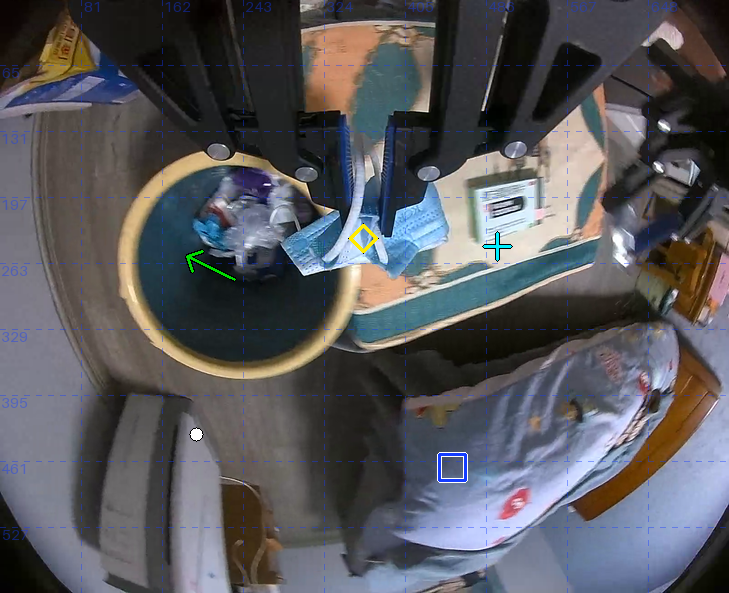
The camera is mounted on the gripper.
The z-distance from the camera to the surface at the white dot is 62.3 centimetres.
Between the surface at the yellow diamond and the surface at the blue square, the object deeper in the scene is the surface at the blue square.
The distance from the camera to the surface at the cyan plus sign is 36.1 centimetres.
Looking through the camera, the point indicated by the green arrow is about 36.1 centimetres away.
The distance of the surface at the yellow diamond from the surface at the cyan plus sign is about 30.2 centimetres.
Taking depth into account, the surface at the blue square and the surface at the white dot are 69.9 centimetres apart.
